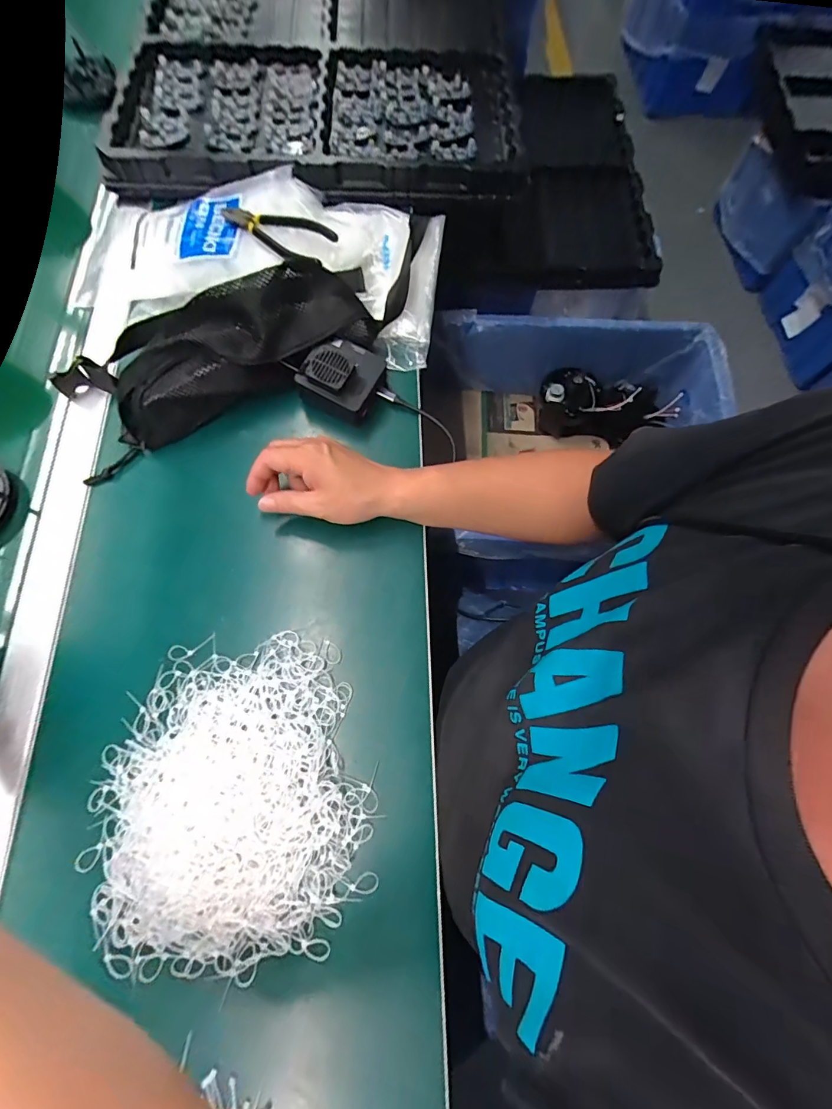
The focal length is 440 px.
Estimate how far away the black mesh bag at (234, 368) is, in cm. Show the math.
Edge pixels: (87, 479), (379, 326)
True size across the view ≈ 35.2 cm
Size in pixels = sqrt((379 - 87)^2 + (479 - 326)^2) = 330 px
Depth = focal length * true size / size in pixels = 440 * 35.2 / 330 = 46.9 cm
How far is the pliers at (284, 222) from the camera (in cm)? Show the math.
Edge pixels: (225, 220), (337, 237)
True size across the view ≈ 12.9 cm
Size in pixels = sqrt((337 - 225)^2 + (237 - 220)^2) = 113 px
Depth = focal length * true size / size in pixels = 440 * 12.9 / 113 = 50.2 cm
